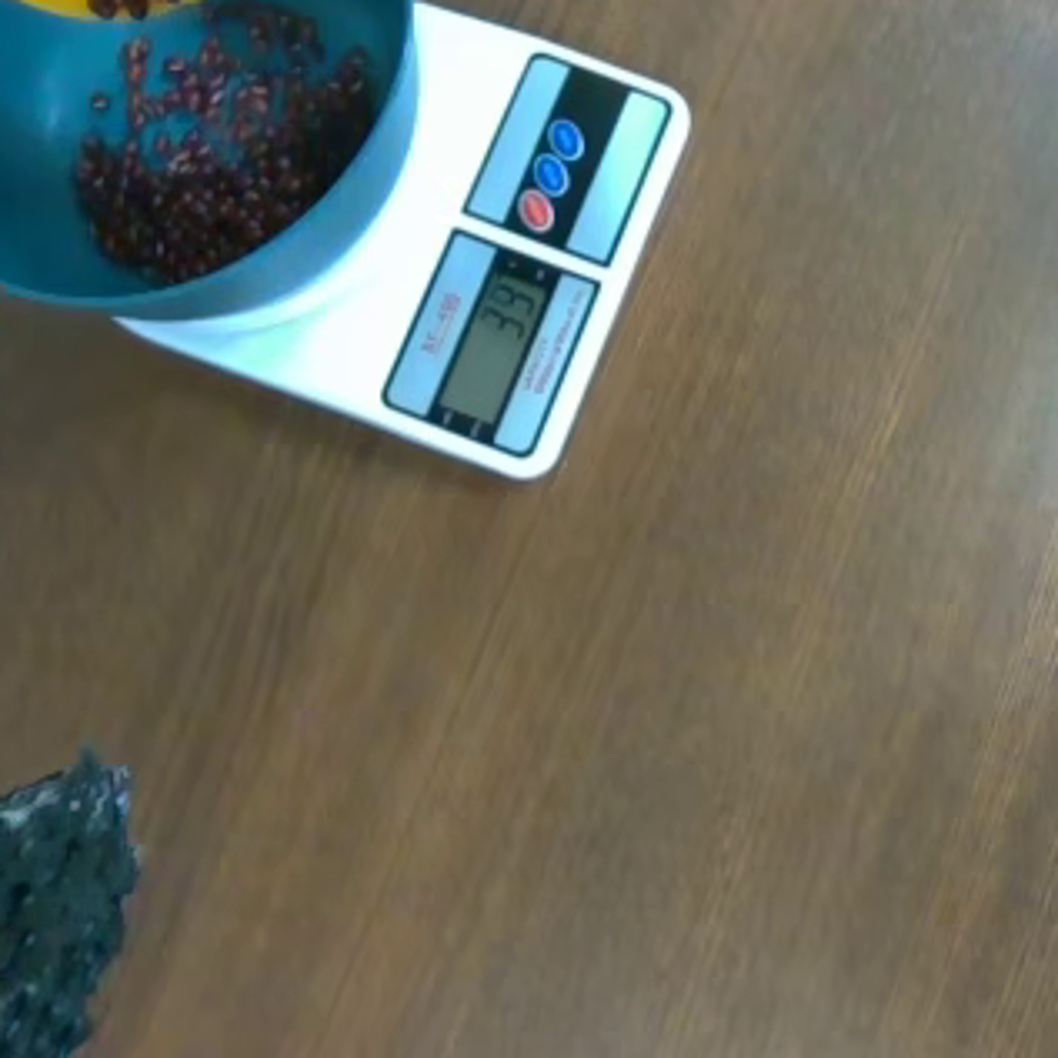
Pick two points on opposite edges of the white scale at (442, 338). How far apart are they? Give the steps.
True size ≈ 15.1 cm
Opposite edges: (335, 409), (483, 26)
Size in pixels = √((483 - 335)² + (409 - 26)²) = 411 px
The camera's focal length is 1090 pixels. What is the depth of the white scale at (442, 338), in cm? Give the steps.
Depth = focal length × true size / size in pixels = 1090 × 15.1 / 411 = 40.0 cm
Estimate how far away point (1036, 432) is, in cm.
37.5
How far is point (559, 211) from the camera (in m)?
0.384
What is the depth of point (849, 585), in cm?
36.8
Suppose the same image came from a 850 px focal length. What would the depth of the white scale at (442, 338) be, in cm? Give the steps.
Depth = focal length × true size / size in pixels = 850 × 15.1 / 411 = 31.2 cm
